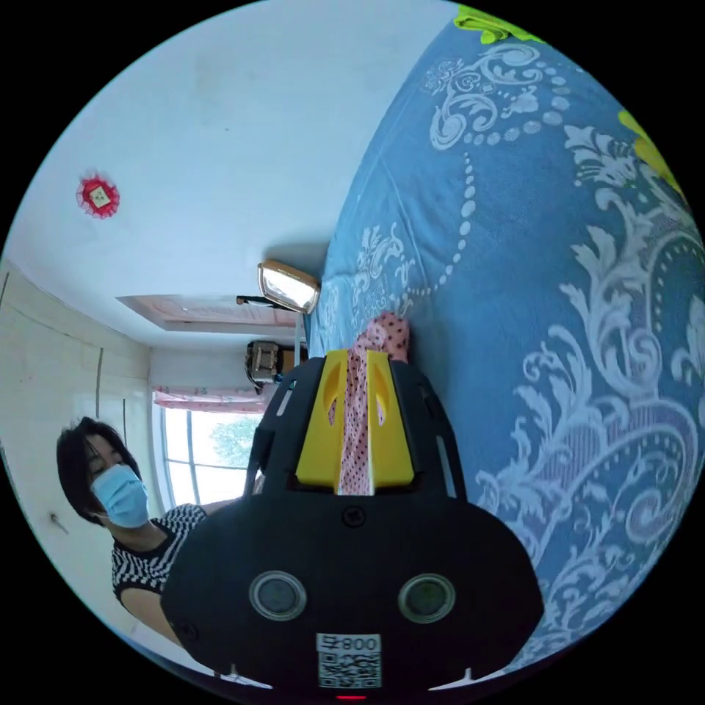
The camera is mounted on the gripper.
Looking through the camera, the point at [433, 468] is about 6.1 cm away.
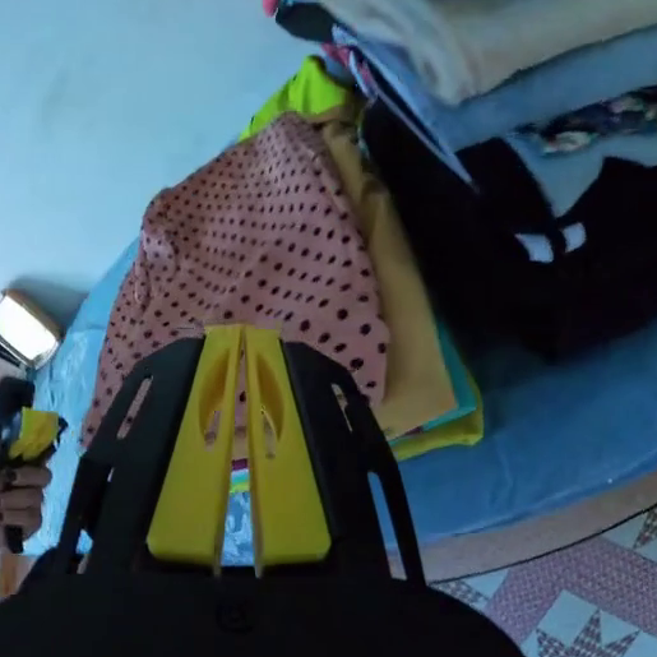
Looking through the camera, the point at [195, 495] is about 6.3 cm away.
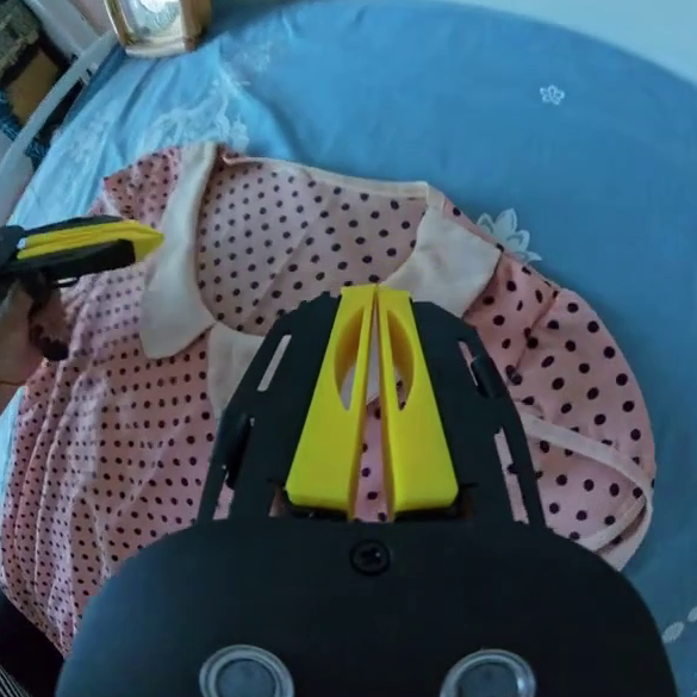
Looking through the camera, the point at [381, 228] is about 21.6 cm away.
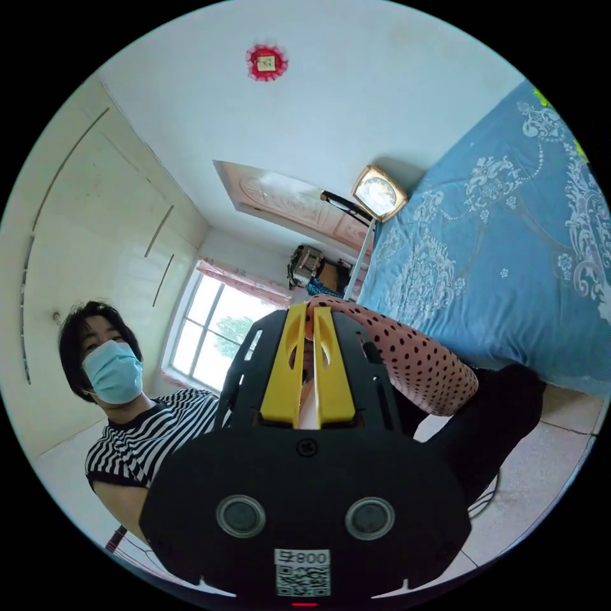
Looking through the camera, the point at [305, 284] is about 277.4 cm away.
